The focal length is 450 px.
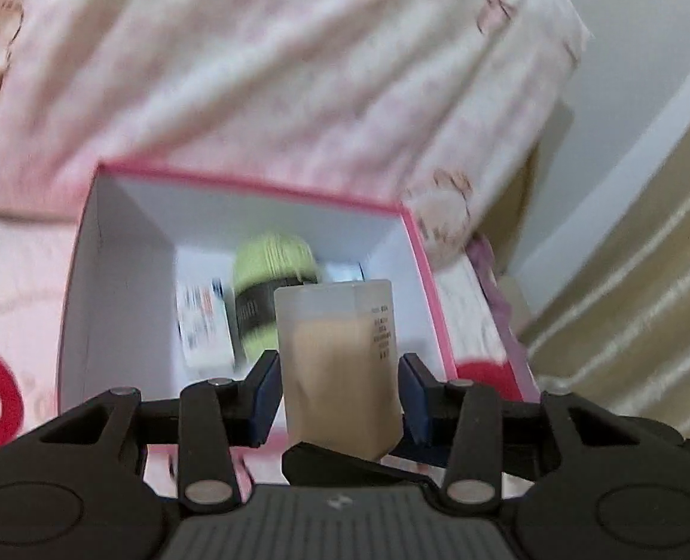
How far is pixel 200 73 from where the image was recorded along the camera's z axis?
0.31m

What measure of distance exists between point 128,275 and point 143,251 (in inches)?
1.17

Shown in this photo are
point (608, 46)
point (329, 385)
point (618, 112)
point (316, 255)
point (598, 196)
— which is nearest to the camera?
point (329, 385)

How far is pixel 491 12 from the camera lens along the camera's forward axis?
33.8cm

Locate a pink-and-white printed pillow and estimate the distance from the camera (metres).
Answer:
(243, 40), 0.305 metres

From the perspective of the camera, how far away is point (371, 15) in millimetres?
318

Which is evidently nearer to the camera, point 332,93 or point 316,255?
point 332,93

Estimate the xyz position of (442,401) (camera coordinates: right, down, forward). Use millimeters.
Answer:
(25, 31, 110)

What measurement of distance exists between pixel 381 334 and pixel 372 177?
288 mm

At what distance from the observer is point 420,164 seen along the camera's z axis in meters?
0.43

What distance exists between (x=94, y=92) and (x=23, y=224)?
16.6 cm

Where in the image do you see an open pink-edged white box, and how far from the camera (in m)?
(118, 273), 0.377 m

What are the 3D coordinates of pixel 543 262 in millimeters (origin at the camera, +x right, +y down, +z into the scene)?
(478, -39, 1009)

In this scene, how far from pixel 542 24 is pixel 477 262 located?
0.32 metres

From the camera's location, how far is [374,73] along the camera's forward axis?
354 mm

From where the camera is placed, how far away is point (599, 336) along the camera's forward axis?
72.1 centimetres

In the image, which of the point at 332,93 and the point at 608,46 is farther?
the point at 608,46

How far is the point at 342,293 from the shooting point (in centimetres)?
15.0

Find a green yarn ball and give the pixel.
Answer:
(273,285)

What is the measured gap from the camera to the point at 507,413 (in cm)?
9.6
